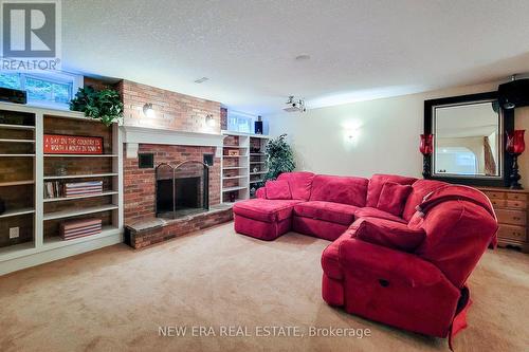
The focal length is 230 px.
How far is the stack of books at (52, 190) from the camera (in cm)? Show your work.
Edges: (44, 189), (63, 189)
Real span ≈ 25.5 cm
Span in pixels = 63 − 44 = 19 px
Depth = focal length × real span ÷ span in pixels = 230 × 25.5 ÷ 19 = 308.7 cm
